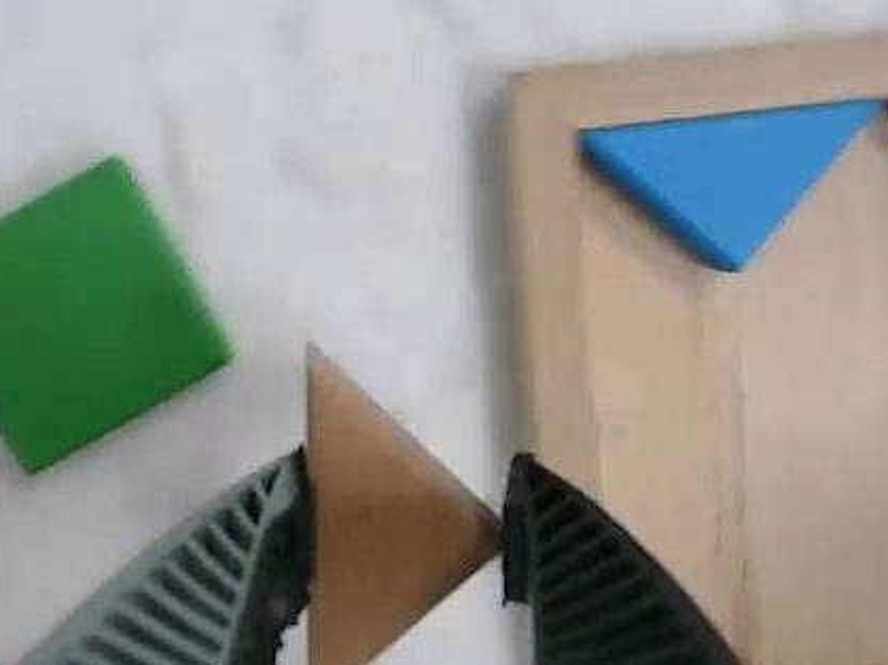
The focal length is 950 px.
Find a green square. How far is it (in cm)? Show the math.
Pixel: (70, 310)
Endpoints: (12, 213), (131, 418)
Size in the image = sqrt((131 - 12)**2 + (418 - 213)**2) = 237 px
Physical size ~ 3.5 cm
Distance from the camera = focal length * physical size / size in the image = 950 * 3.5 / 237 = 14.0 cm
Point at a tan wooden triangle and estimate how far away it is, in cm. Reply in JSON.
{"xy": [369, 545], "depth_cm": 11.2}
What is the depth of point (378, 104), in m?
0.15
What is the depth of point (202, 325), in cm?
14.6
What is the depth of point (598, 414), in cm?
15.9
